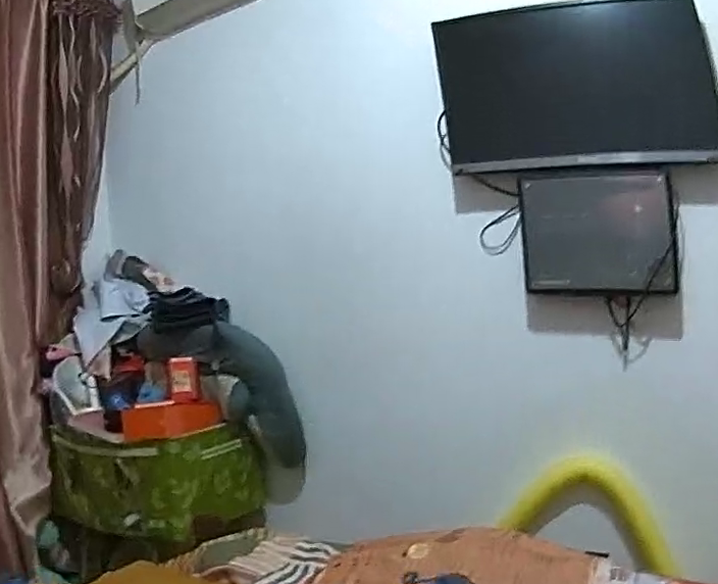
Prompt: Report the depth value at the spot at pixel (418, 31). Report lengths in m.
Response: Estimated at 1.752 metres.

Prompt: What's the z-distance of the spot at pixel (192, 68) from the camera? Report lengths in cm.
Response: 213.7 centimetres from the camera.

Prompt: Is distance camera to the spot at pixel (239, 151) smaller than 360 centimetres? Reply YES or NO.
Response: YES.

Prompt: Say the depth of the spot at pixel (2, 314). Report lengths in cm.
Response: Somewhere near 180.0 centimetres.

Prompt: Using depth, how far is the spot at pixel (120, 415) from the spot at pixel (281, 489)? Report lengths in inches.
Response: roughly 24.4 inches

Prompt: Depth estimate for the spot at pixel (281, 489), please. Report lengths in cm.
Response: I'd estimate 198.9 centimetres.

